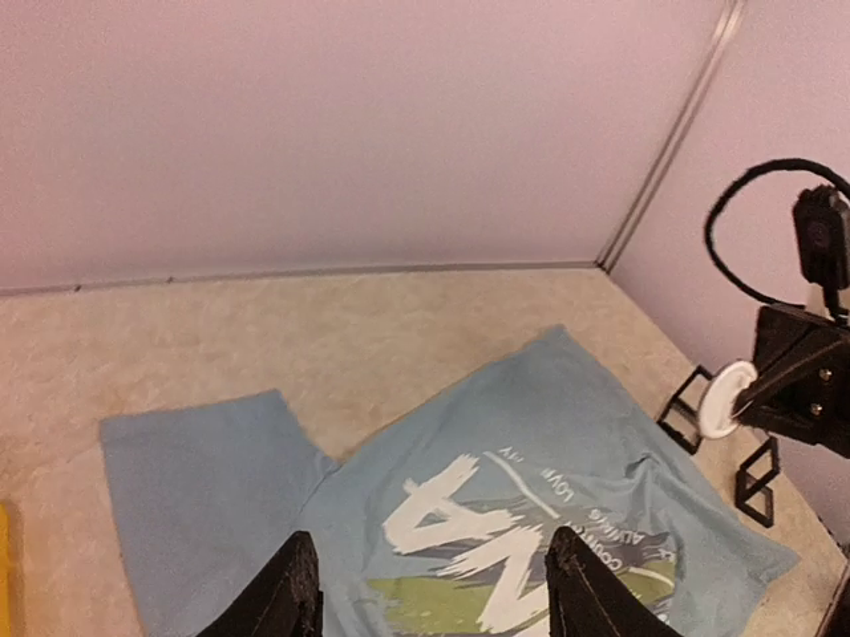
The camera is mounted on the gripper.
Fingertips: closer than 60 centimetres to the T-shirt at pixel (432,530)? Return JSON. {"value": true}
